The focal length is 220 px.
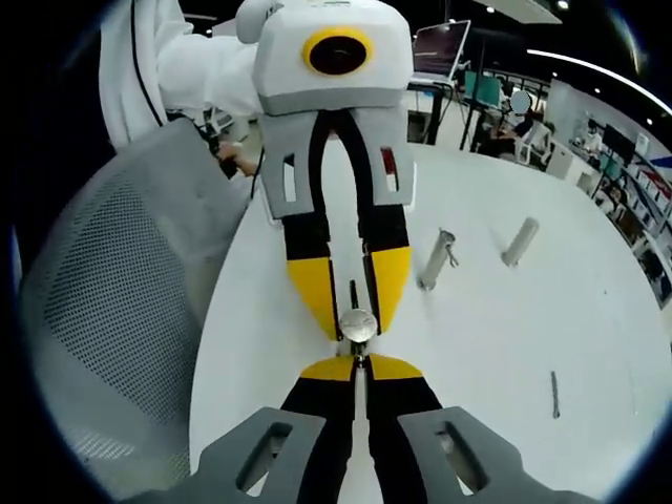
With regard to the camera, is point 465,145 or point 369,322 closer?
point 369,322

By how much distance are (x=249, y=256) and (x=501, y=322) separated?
0.27 metres

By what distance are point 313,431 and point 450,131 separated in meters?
2.28

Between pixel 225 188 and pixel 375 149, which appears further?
pixel 225 188

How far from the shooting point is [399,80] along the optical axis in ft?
0.26

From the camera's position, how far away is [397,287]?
0.362 ft

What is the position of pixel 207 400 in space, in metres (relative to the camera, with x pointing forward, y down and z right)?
(0.120, 0.113, -0.111)

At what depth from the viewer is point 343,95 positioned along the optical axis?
88 millimetres

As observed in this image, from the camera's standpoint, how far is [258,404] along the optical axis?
0.412 ft

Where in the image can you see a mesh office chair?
(105,315)

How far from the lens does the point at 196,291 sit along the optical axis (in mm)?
197

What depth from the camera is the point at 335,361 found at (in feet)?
0.32

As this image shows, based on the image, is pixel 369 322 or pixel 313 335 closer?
pixel 369 322

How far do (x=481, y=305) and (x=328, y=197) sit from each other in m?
0.23

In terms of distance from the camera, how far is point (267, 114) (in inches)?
3.87

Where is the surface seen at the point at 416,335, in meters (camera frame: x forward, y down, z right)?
(0.169, 0.065, 0.055)

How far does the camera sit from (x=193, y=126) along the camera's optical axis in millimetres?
199

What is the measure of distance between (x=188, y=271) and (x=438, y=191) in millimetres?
362
